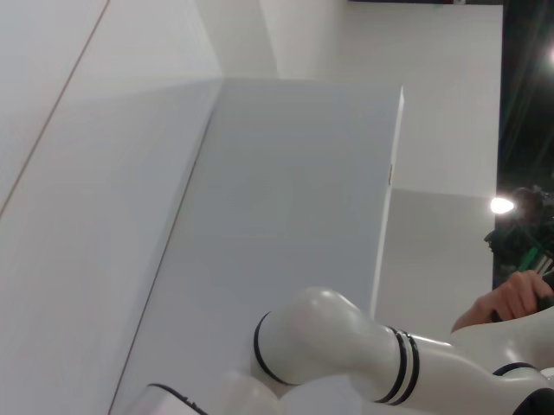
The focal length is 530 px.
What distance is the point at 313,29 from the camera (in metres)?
2.064

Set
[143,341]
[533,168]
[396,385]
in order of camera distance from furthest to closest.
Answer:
[533,168] > [143,341] > [396,385]

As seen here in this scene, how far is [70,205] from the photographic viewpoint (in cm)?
74.2

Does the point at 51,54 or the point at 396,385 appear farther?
the point at 51,54

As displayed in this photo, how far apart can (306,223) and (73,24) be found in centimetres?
50.1

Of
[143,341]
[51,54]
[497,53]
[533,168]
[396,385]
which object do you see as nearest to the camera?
[396,385]

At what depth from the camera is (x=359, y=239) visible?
36.78 inches

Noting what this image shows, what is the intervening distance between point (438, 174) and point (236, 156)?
1.262 m

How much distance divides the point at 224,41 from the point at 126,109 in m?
0.452

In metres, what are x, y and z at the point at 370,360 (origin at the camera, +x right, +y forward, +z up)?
(0.087, 0.465, -0.133)

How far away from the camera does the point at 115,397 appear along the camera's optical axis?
875mm

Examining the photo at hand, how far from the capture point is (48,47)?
0.686 m

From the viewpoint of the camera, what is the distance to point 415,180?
83.61 inches

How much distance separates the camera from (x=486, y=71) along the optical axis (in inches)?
89.34

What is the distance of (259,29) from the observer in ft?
4.805

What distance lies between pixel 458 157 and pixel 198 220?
142.7 centimetres

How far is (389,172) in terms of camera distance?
39.07 inches

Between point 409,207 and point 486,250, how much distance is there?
322 millimetres

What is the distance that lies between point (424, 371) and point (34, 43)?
58.8 cm

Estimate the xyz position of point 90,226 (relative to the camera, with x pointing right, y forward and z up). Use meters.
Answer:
(-0.268, 0.785, -0.024)

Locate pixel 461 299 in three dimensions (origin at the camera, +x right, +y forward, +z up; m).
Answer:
(0.671, 1.873, -0.316)

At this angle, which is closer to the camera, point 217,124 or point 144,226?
point 144,226

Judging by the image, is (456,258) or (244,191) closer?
(244,191)
